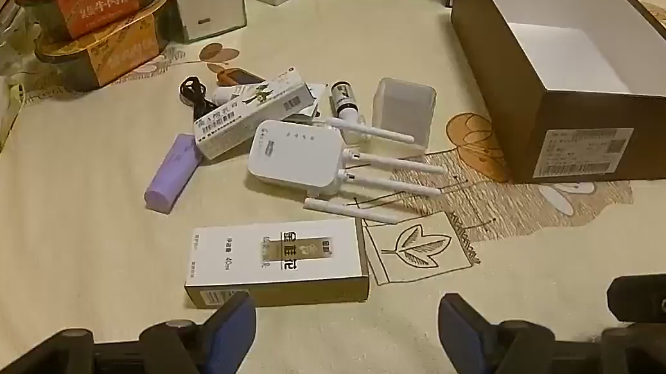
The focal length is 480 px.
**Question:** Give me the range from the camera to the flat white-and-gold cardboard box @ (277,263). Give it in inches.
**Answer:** approximately 14.4 inches

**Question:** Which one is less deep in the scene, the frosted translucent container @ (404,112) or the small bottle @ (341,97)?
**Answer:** the frosted translucent container

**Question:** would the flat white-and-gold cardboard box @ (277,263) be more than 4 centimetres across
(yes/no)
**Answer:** yes

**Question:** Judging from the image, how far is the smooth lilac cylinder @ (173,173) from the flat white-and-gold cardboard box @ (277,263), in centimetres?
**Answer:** approximately 16.5 centimetres

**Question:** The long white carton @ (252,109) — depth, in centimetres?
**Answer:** approximately 46.9 centimetres

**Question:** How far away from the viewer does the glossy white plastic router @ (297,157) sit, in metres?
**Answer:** approximately 0.443 metres

